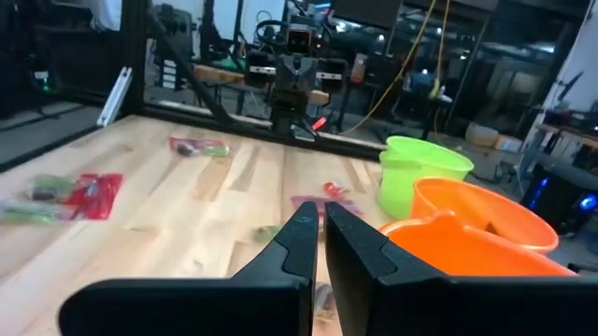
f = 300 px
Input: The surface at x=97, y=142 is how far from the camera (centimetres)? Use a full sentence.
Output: From the lens, the surface at x=97, y=142 is about 54.6 centimetres away.
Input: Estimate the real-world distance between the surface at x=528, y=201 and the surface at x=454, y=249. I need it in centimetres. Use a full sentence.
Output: The distance from the surface at x=528, y=201 to the surface at x=454, y=249 is 372.1 centimetres.
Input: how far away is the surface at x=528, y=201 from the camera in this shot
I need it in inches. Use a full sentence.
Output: The surface at x=528, y=201 lies at roughly 123.7 inches from the camera.
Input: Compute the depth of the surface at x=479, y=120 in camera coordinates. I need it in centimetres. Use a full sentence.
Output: Along the camera's viewing axis, the surface at x=479, y=120 is 450.4 centimetres out.
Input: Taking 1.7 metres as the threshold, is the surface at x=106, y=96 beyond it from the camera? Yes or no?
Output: No
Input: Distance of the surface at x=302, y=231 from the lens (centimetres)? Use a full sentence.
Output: Relative to the camera, the surface at x=302, y=231 sits at a depth of 7.9 centimetres.
